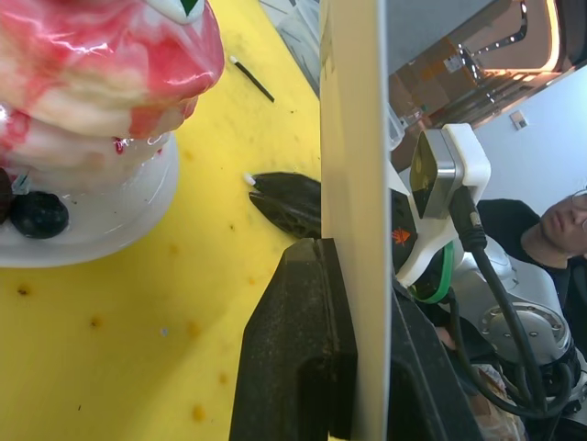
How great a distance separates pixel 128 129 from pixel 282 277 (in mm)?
65

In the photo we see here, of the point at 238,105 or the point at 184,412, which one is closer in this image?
the point at 184,412

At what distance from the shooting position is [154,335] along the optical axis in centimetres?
13.1

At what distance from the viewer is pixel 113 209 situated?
128mm

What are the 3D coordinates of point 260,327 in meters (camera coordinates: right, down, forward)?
(-0.006, 0.019, 0.062)

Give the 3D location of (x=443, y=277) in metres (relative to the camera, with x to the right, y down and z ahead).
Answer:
(0.094, 0.038, 0.226)

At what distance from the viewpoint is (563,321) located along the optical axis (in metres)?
0.232

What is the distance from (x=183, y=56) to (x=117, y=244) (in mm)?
65

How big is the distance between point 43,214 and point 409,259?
18.7cm

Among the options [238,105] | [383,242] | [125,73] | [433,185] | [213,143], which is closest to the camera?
[383,242]

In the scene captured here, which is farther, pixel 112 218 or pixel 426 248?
pixel 426 248

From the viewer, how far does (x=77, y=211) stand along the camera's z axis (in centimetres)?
11.6

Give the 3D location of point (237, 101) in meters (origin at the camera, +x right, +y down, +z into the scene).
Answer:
(-0.043, -0.088, 0.278)

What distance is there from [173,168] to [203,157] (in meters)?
0.051

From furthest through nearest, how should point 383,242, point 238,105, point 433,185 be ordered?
point 238,105 → point 433,185 → point 383,242

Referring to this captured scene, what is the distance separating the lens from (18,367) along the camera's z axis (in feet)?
0.318

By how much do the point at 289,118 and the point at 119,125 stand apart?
0.264m

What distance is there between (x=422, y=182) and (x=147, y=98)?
0.480ft

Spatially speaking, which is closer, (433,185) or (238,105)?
(433,185)

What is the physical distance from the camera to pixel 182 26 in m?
0.104

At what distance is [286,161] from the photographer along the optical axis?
11.51 inches

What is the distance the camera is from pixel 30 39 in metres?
0.074

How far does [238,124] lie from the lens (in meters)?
0.261
